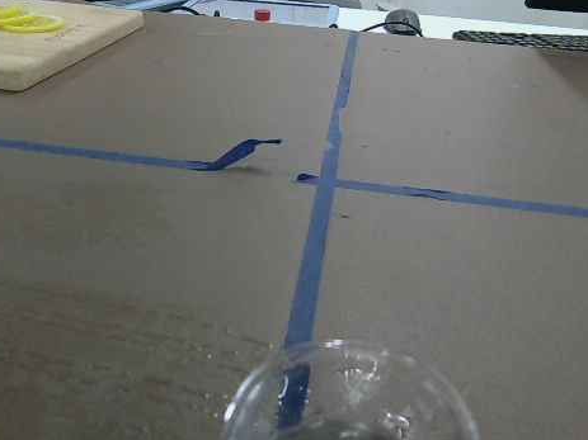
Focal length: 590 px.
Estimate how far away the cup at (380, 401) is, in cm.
20.6
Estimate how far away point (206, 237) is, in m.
0.29
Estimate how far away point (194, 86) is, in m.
0.48
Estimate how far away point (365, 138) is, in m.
0.41
